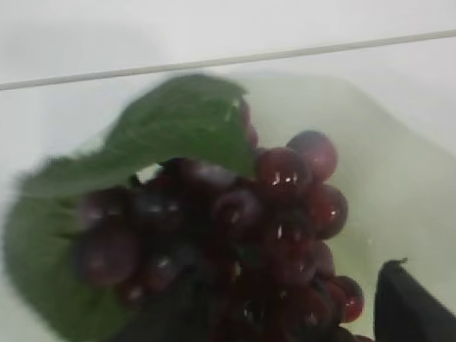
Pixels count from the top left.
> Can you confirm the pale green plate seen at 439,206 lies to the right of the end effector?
Yes
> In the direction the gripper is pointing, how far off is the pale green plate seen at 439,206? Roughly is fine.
Approx. 5 inches
